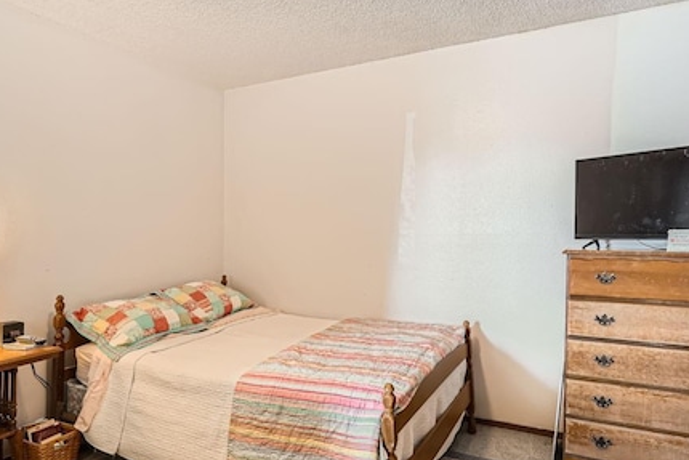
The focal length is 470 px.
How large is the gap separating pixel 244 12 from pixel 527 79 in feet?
5.80

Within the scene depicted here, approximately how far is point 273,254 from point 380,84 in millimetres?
1572

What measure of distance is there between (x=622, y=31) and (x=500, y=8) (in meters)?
0.74

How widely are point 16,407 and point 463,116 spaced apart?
10.4 feet

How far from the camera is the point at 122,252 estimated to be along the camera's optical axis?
10.5ft

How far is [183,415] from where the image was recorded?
87.2 inches

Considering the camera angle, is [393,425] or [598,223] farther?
[598,223]

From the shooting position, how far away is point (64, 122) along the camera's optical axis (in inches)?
112

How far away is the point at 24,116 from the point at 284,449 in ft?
7.59

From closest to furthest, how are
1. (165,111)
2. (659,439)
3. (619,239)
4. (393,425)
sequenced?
(393,425)
(659,439)
(619,239)
(165,111)

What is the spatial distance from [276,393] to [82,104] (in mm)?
2207

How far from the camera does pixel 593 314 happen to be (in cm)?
232

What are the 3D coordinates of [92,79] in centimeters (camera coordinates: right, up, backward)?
(-161, 96, -300)

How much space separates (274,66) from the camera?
3.57 meters

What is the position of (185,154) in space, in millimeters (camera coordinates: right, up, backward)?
(-1249, 587, -3688)

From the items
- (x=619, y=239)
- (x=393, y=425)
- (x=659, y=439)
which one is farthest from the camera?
(x=619, y=239)

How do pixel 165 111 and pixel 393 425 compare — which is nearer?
pixel 393 425

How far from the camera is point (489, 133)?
123 inches

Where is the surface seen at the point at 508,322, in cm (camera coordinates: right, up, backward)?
(105, -60, -302)

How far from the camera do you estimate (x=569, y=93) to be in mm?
2897

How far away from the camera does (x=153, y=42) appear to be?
10.1 ft

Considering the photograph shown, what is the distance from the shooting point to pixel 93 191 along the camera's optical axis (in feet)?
9.89

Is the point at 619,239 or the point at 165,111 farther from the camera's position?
the point at 165,111
